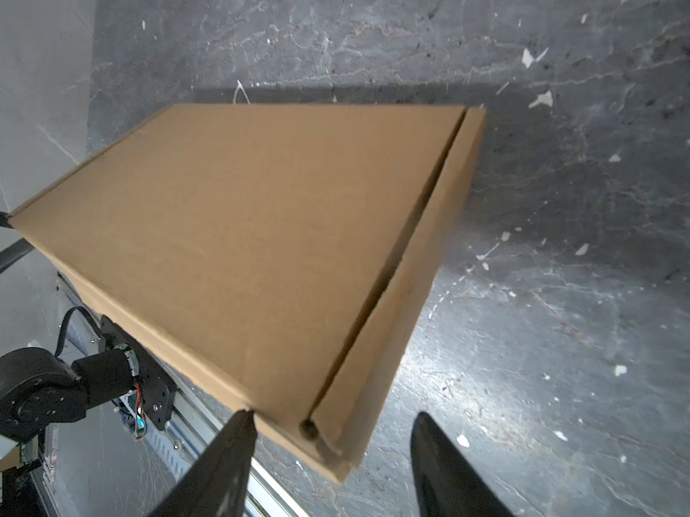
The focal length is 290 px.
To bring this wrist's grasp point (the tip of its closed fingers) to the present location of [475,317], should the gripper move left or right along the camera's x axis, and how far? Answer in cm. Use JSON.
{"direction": "right", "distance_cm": 8.9}

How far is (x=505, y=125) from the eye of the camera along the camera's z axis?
0.581 ft

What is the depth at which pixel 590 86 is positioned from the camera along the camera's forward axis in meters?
0.158

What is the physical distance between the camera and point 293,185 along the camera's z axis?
15.2cm

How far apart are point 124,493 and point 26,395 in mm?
282

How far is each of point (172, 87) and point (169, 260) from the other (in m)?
0.297

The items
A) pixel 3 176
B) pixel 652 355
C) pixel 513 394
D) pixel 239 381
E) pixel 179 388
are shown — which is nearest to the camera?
pixel 239 381

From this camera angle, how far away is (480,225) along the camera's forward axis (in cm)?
18.7

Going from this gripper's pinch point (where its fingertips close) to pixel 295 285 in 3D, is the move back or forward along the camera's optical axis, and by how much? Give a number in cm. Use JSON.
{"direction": "forward", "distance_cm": 2.0}

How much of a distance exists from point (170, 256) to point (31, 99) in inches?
22.77

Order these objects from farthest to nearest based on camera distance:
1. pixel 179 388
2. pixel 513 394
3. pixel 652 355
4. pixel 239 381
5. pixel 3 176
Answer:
pixel 3 176 → pixel 179 388 → pixel 513 394 → pixel 652 355 → pixel 239 381

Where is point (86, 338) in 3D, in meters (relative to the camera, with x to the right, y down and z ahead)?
(-0.450, 0.131, 0.483)

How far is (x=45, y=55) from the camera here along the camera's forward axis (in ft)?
1.456

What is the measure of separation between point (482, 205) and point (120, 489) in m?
0.669

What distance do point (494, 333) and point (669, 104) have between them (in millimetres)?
134

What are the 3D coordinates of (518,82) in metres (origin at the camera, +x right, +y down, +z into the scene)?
(0.099, -0.095, 0.173)

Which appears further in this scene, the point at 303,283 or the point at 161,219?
the point at 161,219

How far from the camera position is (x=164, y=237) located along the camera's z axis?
148 mm

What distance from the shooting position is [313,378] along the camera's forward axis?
9.2 centimetres

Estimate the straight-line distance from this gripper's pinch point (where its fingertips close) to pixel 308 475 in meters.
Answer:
0.225

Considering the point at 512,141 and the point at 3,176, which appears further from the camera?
the point at 3,176

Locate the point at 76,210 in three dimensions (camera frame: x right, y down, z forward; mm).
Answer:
(-180, -30, 186)

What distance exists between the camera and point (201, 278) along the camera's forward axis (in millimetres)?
126

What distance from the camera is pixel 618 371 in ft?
0.525

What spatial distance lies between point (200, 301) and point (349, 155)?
10.2 centimetres

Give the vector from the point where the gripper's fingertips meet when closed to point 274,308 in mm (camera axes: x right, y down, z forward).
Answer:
(-22, -33, 16)

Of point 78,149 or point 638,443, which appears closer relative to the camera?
point 638,443
